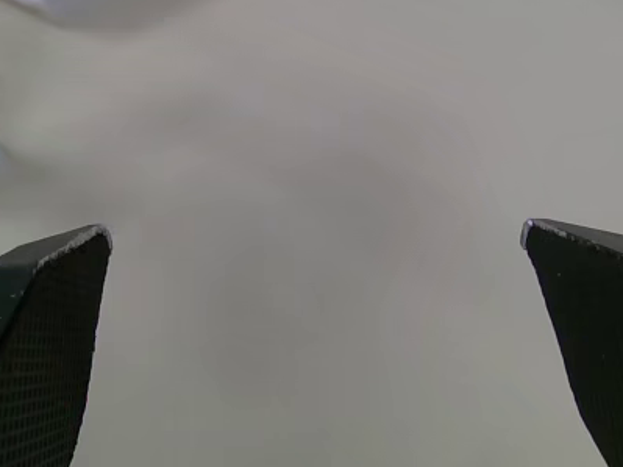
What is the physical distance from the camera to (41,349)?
0.070 m

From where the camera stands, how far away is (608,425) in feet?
0.276

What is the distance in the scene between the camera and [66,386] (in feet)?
0.259

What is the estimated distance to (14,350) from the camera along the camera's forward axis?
0.209ft

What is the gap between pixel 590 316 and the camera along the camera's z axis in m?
0.087

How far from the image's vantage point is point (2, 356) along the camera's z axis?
61mm

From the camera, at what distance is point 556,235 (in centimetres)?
9.7

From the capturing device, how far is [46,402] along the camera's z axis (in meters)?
0.072

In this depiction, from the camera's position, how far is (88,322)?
8.9cm

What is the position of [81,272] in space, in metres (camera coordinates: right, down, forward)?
(-0.033, 0.006, 0.087)

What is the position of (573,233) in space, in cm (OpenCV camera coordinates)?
(3.8, 0.0, 9.3)
